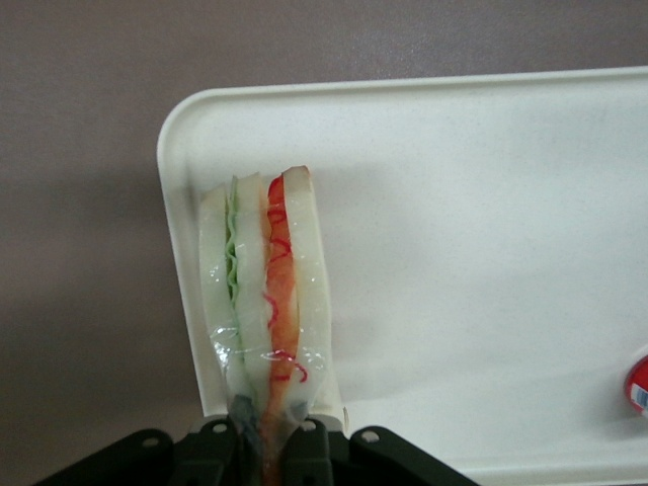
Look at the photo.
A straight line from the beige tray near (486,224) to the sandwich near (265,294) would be 14.8 cm long.
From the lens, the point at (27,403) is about 25.2 cm away.
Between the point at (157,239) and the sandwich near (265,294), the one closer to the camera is the sandwich near (265,294).
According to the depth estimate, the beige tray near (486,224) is 22.3 cm from the camera.
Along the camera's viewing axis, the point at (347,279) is 23.0 cm out.
